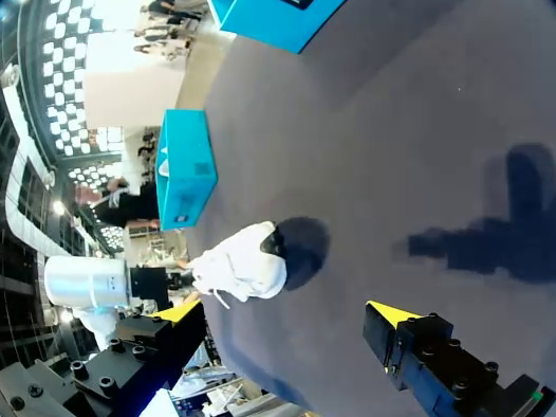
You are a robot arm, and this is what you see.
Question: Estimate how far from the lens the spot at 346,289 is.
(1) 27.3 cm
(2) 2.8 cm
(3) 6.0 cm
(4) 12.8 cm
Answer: 1

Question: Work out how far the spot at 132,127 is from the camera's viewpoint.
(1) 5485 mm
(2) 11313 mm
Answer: 1

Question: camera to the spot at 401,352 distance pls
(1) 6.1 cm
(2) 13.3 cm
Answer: 1

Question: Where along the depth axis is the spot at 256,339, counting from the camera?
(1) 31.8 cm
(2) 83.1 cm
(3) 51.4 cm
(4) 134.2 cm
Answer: 3

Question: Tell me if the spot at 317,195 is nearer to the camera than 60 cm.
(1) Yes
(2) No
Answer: 1

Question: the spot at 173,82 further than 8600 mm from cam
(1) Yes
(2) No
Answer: 2

